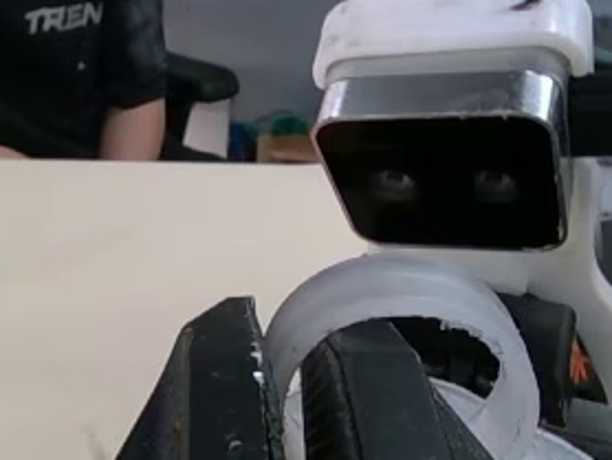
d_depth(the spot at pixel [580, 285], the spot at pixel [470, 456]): 11.3 cm
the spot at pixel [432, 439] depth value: 7.2 cm
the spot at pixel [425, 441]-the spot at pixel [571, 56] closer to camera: the spot at pixel [425, 441]
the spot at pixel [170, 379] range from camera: 7.9 cm
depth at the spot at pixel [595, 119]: 15.2 cm
